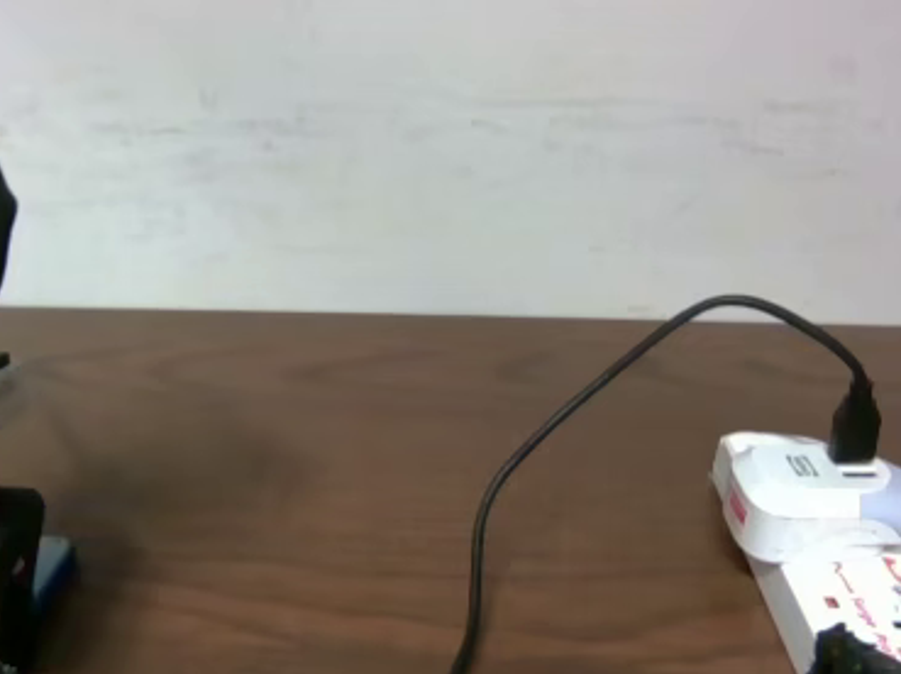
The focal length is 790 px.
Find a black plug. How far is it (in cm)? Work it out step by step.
Position in the image: (858, 418)
Edges: (850, 462), (862, 380)
Apparent size = sqrt((862 - 850)^2 + (462 - 380)^2) = 83 px
Physical size: about 3.4 cm
Distance = focal length * physical size / apparent size = 790 * 3.4 / 83 = 32.4 cm
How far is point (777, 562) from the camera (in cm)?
33.3
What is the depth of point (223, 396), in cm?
51.3
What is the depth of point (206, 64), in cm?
55.2
